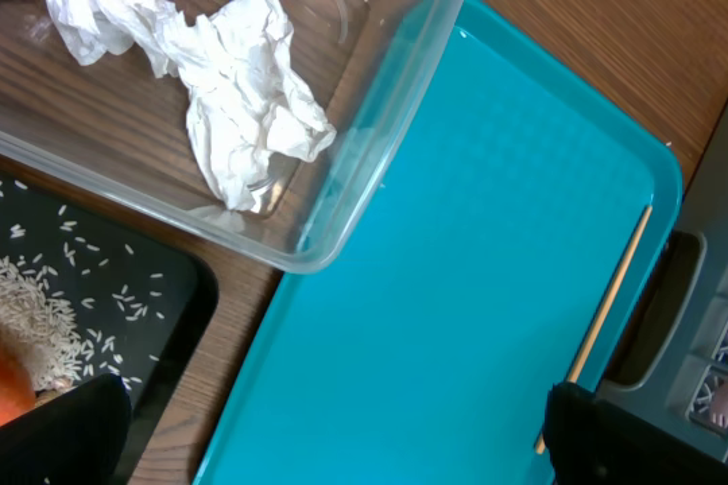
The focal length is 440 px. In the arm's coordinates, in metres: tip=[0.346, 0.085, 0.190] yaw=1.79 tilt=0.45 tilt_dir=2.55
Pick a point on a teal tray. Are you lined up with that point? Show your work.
Teal tray: at (413, 350)
Spot straight below the gripper: (235, 251)
Error right in the picture ≈ 0.131 m
Error up in the picture ≈ -0.083 m
Picture right, in the arm's axes = (cos(yaw), sin(yaw)) = (cos(1.79), sin(1.79)) = (-0.217, 0.976)
Picture up, in the arm's axes = (-sin(yaw), cos(yaw)) = (-0.976, -0.217)
Move = error right * picture right + error up * picture up = 0.131 * (-0.217, 0.976) + (-0.083) * (-0.976, -0.217) = (0.053, 0.146) m
Goal = tip + move = (0.346, 0.085) + (0.053, 0.146) = (0.399, 0.231) m
Length of the move = sqrt(0.053^2 + 0.146^2) = 0.155 m
Lined up (within 0.02 m)? 0.155 >= 0.02, so no
